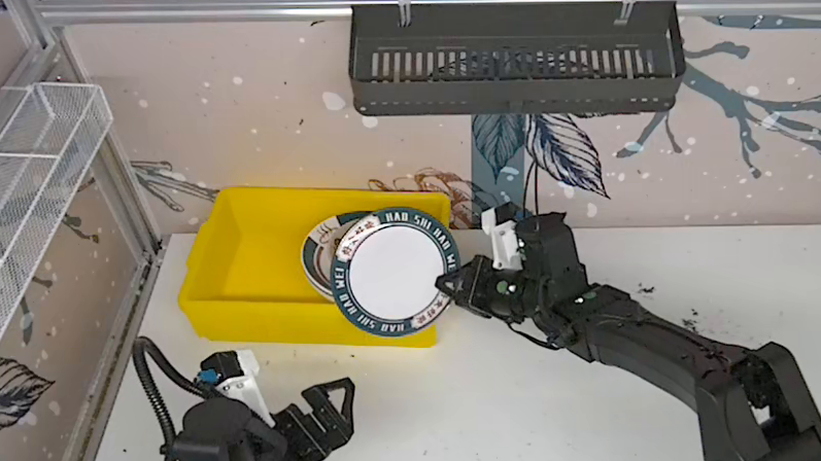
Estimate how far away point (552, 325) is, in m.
0.82
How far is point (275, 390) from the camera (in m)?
0.76
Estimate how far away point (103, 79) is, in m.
1.07
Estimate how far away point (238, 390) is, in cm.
76.2
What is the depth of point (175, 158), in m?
1.18
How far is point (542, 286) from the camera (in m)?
0.84
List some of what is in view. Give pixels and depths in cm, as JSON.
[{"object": "black hanging basket", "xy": [406, 58], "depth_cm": 97.2}]
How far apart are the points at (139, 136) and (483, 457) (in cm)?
71.1
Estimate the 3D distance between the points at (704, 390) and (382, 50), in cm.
61.8
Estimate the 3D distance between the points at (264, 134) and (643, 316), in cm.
68.3
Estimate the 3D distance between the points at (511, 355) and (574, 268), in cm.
14.9
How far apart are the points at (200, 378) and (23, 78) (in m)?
0.51
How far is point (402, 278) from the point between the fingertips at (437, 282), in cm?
5.5
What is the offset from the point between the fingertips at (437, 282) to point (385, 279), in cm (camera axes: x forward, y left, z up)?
2.4, 7.2, 0.5
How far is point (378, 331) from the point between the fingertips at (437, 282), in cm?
10.3
